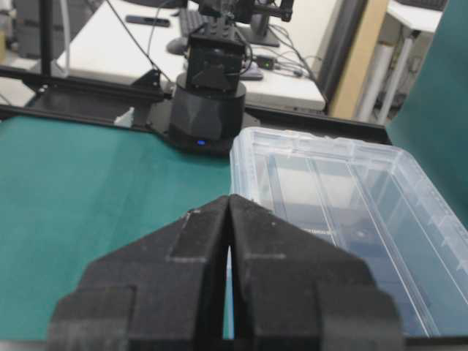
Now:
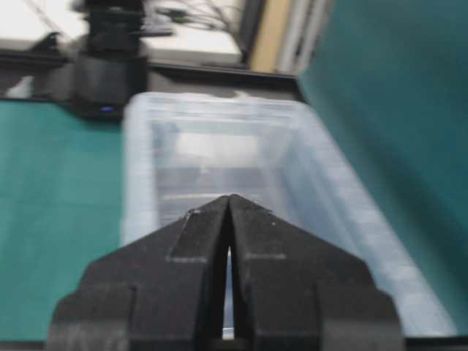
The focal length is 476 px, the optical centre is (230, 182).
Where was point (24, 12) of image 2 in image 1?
[129, 51]
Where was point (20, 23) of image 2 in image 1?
[126, 61]
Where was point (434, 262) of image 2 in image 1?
out of view
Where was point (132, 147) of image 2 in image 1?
[243, 176]
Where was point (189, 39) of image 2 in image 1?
[279, 84]
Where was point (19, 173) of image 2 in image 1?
[121, 195]
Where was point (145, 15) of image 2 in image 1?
[248, 59]
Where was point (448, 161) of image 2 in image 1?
out of view
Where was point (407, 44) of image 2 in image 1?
out of view
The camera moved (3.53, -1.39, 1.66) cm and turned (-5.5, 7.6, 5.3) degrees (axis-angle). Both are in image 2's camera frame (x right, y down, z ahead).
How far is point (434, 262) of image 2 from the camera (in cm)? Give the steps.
In image 1: out of view, so can't triangulate
Depth by eye ≈ 54.4 cm
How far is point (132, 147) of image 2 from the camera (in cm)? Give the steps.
In image 1: (243, 176)
Lens distortion: small
Corrected for the turn = (243, 176) rotated by (5.5, -7.6, -5.3) degrees = (177, 132)
Shift in x = 177 - 132 = 45 px
Pixels from centre = 177 - 230 = -53 px
Depth = (focal length * move right - pixels from centre * move ahead) / shift = (476 * 3.53 - (-53) * 1.66) / 45 = (1680.28 - (-87.98)) / 45 = 1768.26 / 45 = 39.3 cm
